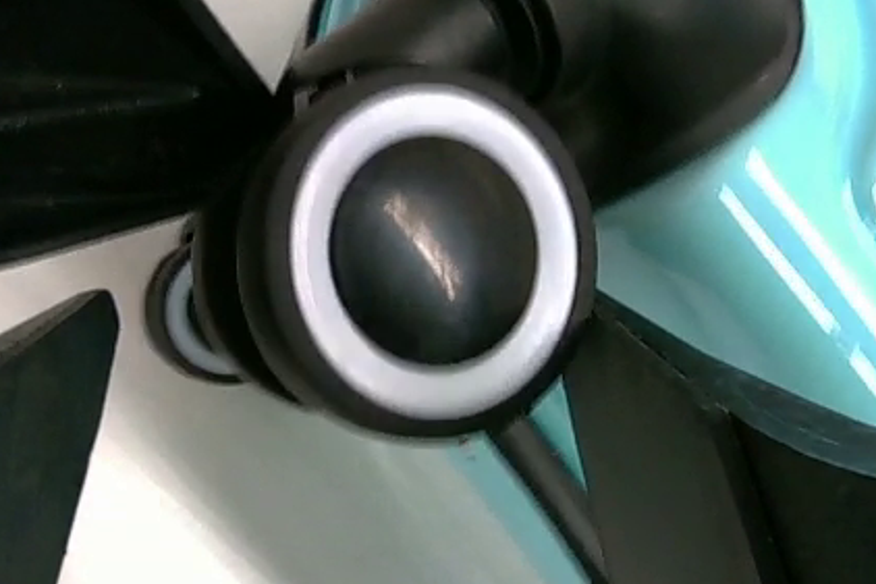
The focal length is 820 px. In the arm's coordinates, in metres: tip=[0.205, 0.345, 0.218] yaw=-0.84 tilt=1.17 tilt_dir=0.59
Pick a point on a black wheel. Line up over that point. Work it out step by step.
Black wheel: at (177, 337)
Spot straight below the gripper: (337, 305)
Gap right in the picture ≈ -0.014 m
Gap up in the picture ≈ 0.013 m, after correcting for the viewing angle (in raw pixels, the point is below the landing spot)
Picture right, in the arm's axes = (cos(yaw), sin(yaw)) = (cos(-0.84), sin(-0.84)) = (0.667, -0.745)
Picture up, in the arm's axes = (-sin(yaw), cos(yaw)) = (0.745, 0.667)
Move = gap right × picture right + gap up × picture up = -0.014 × (0.667, -0.745) + 0.013 × (0.745, 0.667) = (0.000, 0.019) m
Target = tip + move = (0.205, 0.345) + (0.000, 0.019) = (0.205, 0.364) m
Length of the move = √(0.000² + 0.019²) = 0.019 m
Lined up before the move (within 0.02 m)? 0.019 < 0.02, so yes
